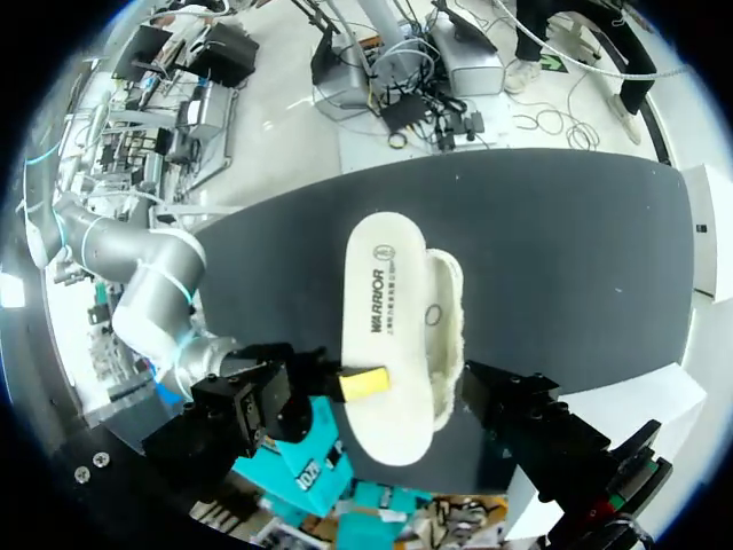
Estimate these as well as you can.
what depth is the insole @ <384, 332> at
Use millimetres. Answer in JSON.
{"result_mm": 194}
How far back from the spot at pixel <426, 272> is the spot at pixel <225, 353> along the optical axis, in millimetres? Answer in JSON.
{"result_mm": 59}
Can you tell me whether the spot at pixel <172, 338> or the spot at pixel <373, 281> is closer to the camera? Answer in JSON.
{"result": "spot at pixel <373, 281>"}
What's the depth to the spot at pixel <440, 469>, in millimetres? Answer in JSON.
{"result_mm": 382}
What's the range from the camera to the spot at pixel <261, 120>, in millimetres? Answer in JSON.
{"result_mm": 1248}
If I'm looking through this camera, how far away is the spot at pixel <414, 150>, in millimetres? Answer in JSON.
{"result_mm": 909}
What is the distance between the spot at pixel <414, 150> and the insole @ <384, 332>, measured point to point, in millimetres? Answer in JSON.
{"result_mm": 945}
